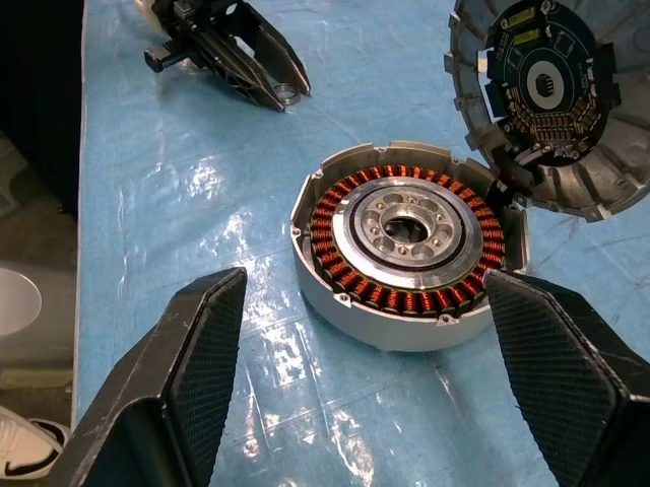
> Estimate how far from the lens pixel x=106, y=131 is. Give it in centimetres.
25.1
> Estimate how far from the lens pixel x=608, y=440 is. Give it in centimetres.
6.1
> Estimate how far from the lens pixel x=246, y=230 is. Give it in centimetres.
19.9
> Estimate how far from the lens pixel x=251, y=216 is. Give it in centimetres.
20.5
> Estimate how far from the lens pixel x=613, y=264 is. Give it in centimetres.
18.6
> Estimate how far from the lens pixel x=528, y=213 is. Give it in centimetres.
20.4
